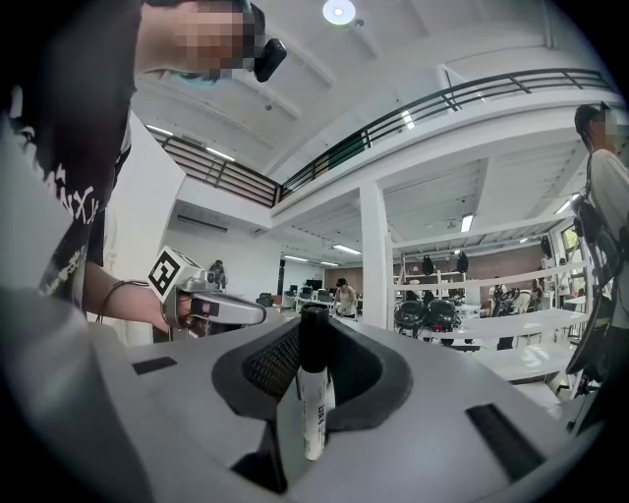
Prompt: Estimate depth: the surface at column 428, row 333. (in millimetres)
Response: 1035mm

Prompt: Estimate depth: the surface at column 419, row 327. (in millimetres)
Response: 1129mm

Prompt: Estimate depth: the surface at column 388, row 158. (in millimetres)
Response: 1557mm

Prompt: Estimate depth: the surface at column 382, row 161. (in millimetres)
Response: 1612mm

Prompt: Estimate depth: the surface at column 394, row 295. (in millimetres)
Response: 1376mm

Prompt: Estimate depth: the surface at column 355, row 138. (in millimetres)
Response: 2230mm

